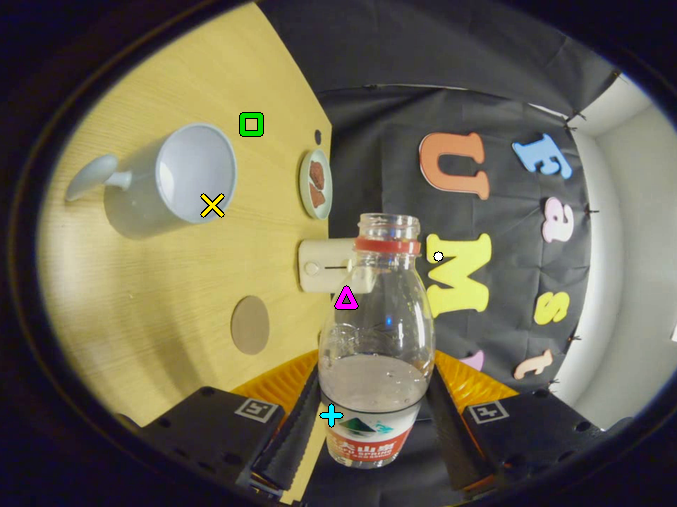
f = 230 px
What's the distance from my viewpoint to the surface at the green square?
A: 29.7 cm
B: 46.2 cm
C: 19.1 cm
A: 29.7 cm
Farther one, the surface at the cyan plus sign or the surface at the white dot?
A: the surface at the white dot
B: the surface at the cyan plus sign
A: the surface at the white dot
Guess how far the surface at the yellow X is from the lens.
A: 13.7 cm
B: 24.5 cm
A: 13.7 cm
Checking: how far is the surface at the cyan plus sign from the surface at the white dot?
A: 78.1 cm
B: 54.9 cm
A: 78.1 cm
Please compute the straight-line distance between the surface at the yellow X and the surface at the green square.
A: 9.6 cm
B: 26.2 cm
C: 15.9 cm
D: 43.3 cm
B: 26.2 cm
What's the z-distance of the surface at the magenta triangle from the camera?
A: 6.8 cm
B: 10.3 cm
B: 10.3 cm
